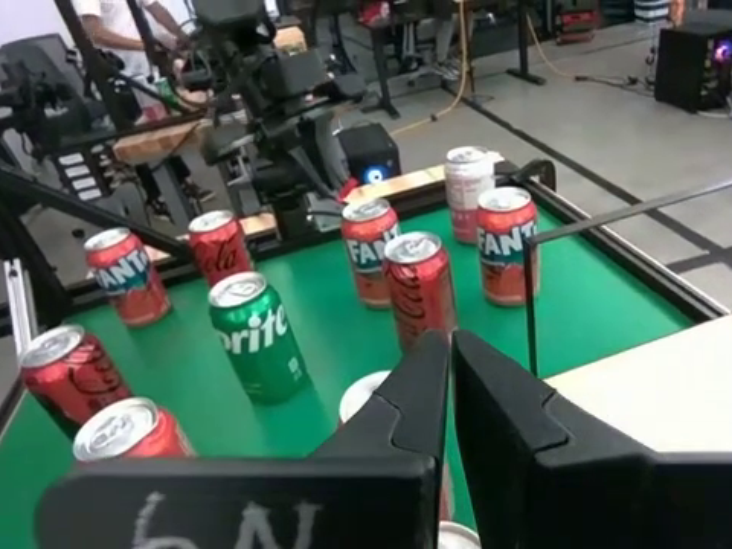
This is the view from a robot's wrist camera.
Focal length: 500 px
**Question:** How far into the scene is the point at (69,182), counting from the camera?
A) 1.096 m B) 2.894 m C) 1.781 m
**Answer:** A

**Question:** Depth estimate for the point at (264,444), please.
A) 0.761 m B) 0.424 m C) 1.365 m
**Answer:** B

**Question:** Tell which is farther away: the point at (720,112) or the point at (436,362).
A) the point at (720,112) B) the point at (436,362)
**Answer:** A

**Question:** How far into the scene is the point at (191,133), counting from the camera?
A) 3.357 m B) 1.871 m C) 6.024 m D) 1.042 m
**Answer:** D

